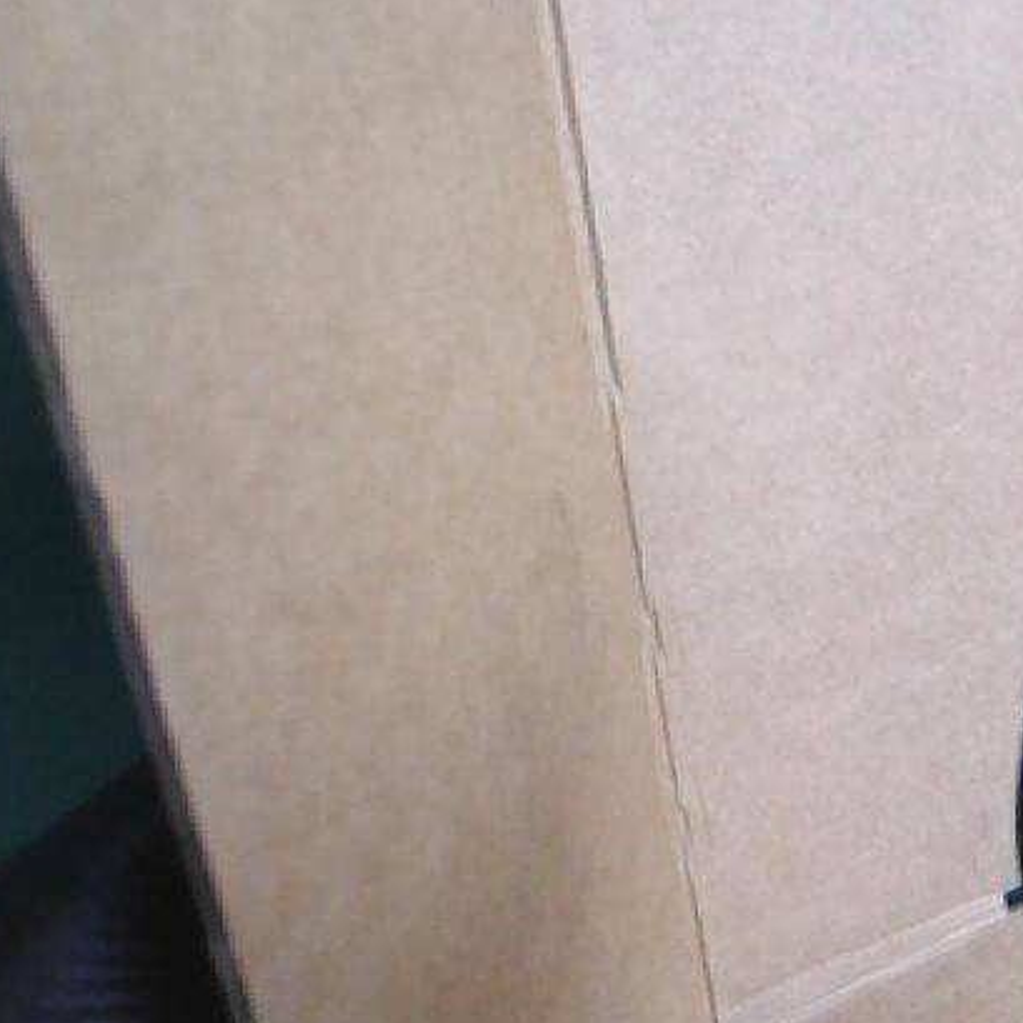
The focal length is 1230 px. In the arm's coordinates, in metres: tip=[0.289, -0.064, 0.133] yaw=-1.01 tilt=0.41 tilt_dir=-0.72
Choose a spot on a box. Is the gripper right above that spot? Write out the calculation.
Box: pixel (976, 288)
Going straight down, the gripper lands at: (487, 586)
Gap right in the picture ≈ 0.082 m
Gap up in the picture ≈ 0.036 m
Picture right, in the arm's axes = (cos(yaw), sin(yaw)) = (cos(-1.01), sin(-1.01)) = (0.532, -0.847)
Picture up, in the arm's axes = (-sin(yaw), cos(yaw)) = (0.847, 0.532)
Move = gap right × picture right + gap up × picture up = 0.082 × (0.532, -0.847) + 0.036 × (0.847, 0.532) = (0.074, -0.050) m
New position = tip + move = (0.289, -0.064) + (0.074, -0.050) = (0.363, -0.114) m
Length of the move = √(0.074² + (-0.050)²) = 0.089 m
Lined up (within 0.02 m)? 0.089 ≥ 0.02, so no
